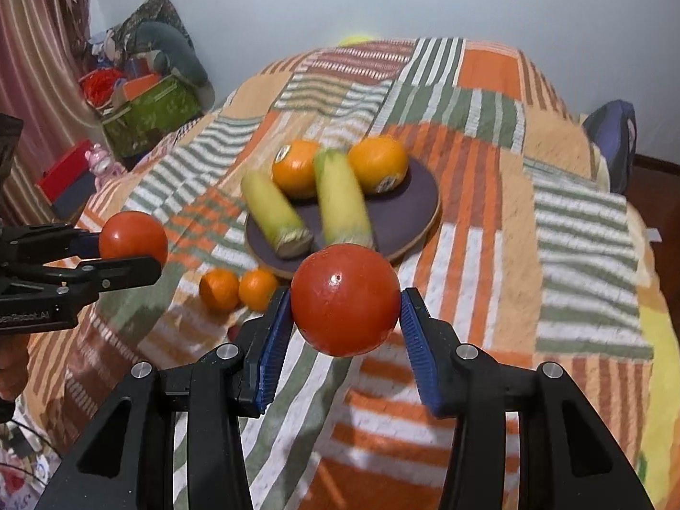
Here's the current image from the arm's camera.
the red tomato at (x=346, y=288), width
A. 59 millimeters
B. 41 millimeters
B
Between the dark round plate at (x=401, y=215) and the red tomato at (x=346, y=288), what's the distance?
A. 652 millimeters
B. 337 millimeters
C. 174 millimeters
C
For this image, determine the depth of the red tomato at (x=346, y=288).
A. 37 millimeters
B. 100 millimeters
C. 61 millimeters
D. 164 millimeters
B
